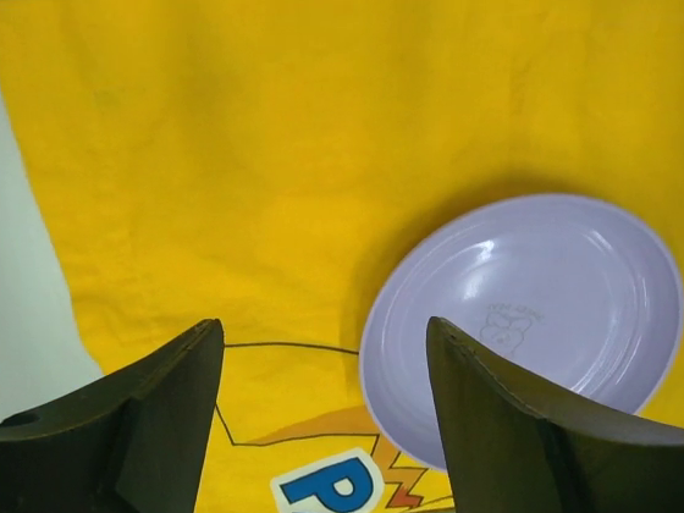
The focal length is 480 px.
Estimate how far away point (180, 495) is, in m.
0.11
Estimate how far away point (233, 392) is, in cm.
32.0
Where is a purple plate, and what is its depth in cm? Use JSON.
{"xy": [560, 280], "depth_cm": 29.3}
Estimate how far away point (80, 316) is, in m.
0.29
